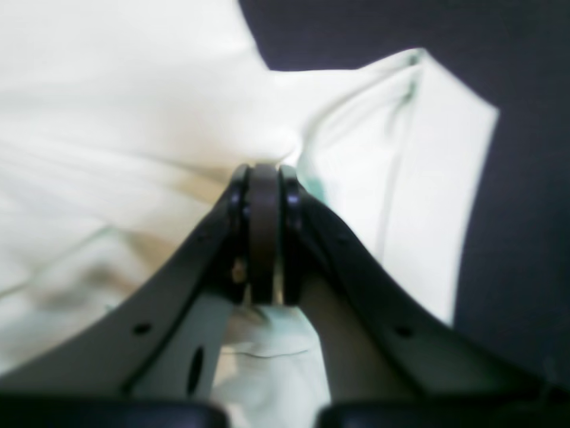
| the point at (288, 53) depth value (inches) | 5.5 |
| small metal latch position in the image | not in frame |
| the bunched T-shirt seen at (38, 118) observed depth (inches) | 5.4 |
